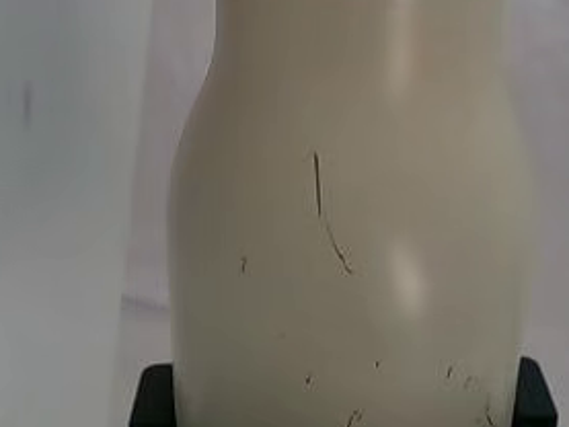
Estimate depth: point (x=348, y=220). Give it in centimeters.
I'd estimate 12.8cm.

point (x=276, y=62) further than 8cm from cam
yep

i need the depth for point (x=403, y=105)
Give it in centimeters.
I'd estimate 12.2cm.

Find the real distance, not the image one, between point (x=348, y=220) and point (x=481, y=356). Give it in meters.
Roughly 0.037m in a straight line.

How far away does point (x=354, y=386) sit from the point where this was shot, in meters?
Approximately 0.140m.

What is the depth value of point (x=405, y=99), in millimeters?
Maybe 122mm.

